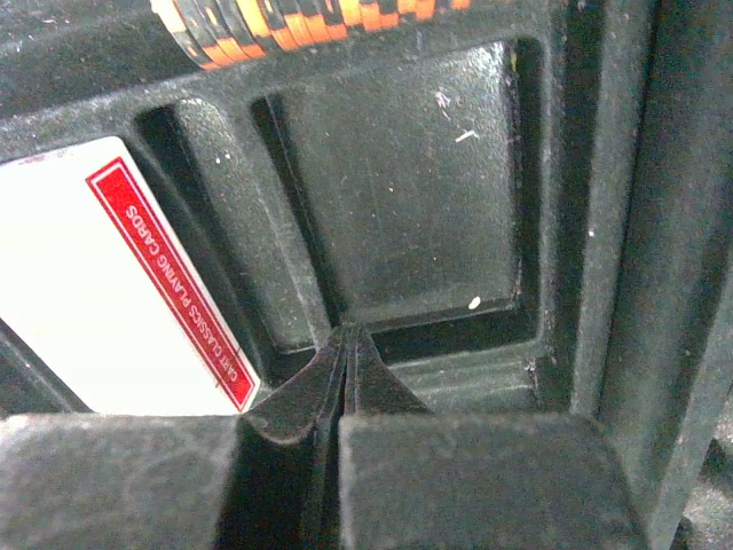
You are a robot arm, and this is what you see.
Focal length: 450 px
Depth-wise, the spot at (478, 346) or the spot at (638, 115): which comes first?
the spot at (638, 115)
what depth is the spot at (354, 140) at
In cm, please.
12.5 centimetres
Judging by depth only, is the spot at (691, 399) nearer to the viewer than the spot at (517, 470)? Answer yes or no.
no
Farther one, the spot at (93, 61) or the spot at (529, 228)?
the spot at (529, 228)
